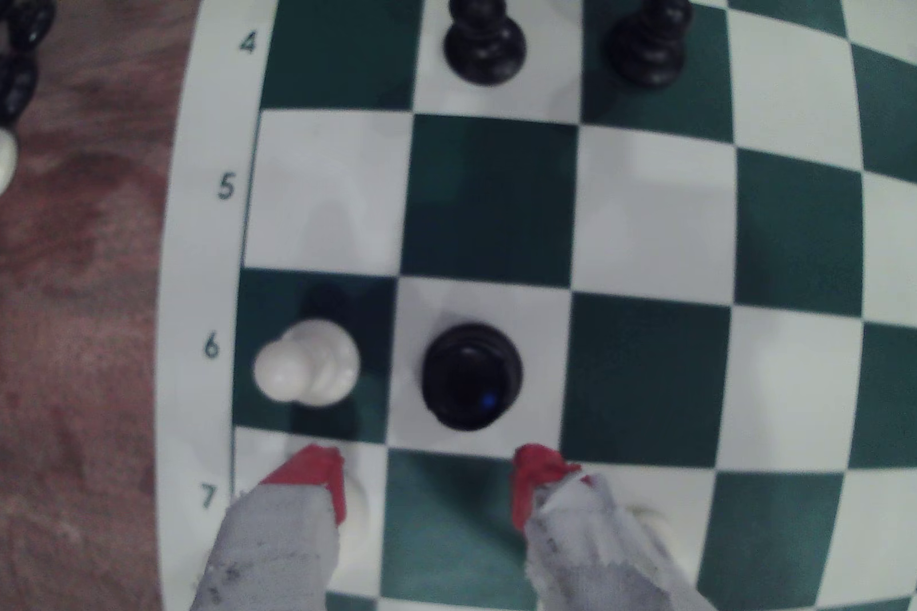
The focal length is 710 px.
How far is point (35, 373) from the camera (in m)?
0.16
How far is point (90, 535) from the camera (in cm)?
15.8
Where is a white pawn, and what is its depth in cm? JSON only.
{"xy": [309, 363], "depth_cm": 12.5}
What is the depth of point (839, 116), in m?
0.14
